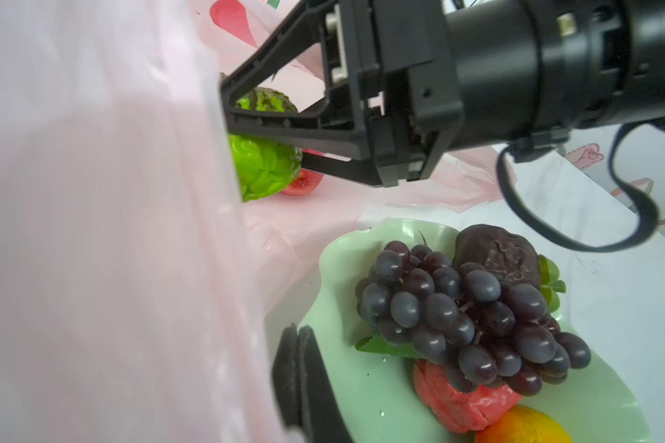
Compute the distance along the gripper's forward axis from the finger tips to the red fruit at column 466, row 412.
(A) 5.2 cm
(B) 2.2 cm
(C) 3.4 cm
=> C
whats the distance to the pale green scalloped plate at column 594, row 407 from the gripper fingers
(A) 52.9 cm
(B) 35.7 cm
(C) 16.2 cm
(D) 24.1 cm
=> D
To get the tool pointing straight at the red fruit at column 466, row 412, which way do I go and by how much?
(A) left 10.4 cm; down 10.7 cm
(B) right 10.4 cm; up 10.7 cm
(C) left 10.4 cm; up 10.7 cm
(D) right 10.4 cm; down 10.7 cm
=> D
